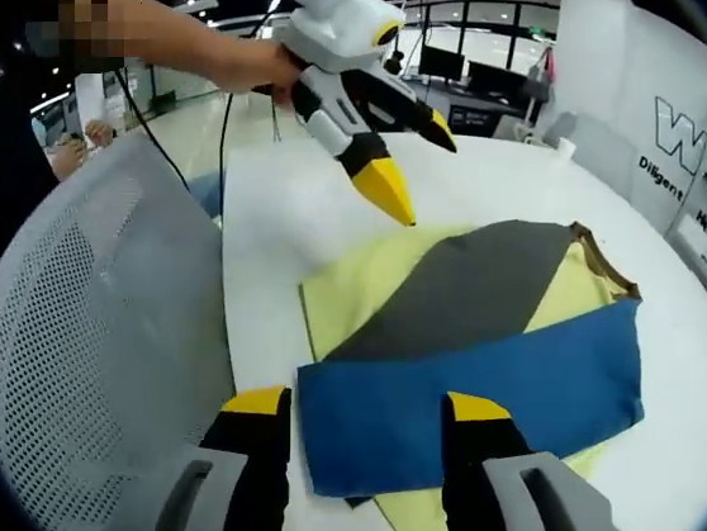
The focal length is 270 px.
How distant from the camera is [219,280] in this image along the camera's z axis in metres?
0.241

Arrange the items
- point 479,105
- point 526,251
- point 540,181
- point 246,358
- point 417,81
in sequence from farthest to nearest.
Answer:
point 417,81, point 479,105, point 540,181, point 526,251, point 246,358

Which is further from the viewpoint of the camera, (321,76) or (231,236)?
(231,236)

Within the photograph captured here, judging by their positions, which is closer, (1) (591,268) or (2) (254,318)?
(2) (254,318)

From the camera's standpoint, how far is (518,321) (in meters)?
0.212

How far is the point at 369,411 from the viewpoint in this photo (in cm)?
15.3

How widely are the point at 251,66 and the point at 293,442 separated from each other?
0.888ft

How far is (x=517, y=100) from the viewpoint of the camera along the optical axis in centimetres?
185.8

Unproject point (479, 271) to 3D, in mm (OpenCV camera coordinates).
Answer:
(126, 6, 248)

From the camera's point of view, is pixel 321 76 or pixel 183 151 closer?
pixel 321 76

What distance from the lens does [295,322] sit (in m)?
0.208

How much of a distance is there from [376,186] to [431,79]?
2.883 meters

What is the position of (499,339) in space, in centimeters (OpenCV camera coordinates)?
(12.5, 6.3, 19.9)

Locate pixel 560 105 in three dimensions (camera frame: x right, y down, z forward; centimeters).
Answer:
(183.7, -145.0, 153.4)

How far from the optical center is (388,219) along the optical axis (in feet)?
1.031

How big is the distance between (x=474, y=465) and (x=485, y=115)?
2500 millimetres

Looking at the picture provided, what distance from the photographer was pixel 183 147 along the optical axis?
8.864ft

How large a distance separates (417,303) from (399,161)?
319 mm

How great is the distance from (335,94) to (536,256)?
273mm

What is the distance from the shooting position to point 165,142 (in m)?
2.985

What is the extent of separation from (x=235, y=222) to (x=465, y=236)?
27.1 cm

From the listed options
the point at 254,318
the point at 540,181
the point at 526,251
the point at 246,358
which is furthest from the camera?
the point at 540,181

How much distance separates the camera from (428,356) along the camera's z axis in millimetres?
187
